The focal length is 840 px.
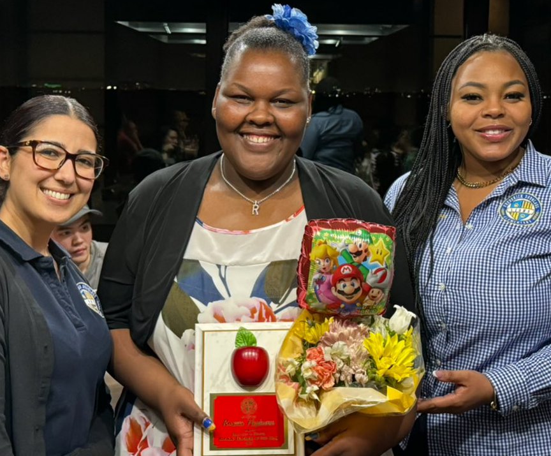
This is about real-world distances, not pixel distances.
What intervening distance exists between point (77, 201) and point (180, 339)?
383 millimetres

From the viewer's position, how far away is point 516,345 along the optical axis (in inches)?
76.9

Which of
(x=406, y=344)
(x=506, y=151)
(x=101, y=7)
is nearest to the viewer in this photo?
(x=406, y=344)

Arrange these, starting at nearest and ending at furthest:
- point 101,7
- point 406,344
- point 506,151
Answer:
point 406,344
point 506,151
point 101,7

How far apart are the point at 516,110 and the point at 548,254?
350 mm

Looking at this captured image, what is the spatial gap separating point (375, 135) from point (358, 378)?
4091 mm

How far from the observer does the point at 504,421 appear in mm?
1977

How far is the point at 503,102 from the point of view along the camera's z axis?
6.58 ft

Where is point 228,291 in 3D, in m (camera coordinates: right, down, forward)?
(-0.10, 0.14, 1.83)

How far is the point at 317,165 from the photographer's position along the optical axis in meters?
2.03

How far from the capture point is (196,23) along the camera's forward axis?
535 cm

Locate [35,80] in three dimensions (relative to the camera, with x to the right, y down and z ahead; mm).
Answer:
(-1597, -984, 5512)

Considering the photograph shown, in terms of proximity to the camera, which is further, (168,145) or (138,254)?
(168,145)

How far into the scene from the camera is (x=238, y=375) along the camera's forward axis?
1.67 m

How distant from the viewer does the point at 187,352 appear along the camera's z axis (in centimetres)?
183

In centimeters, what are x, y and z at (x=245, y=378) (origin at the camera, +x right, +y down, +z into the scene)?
(-6, 30, 166)

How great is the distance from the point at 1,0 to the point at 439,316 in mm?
4433

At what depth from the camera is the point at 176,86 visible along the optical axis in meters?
5.44

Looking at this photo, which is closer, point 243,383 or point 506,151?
point 243,383

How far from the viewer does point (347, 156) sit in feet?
17.3

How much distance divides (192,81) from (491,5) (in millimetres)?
2017

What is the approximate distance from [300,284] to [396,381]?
0.27 m

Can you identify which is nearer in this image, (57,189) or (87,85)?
(57,189)
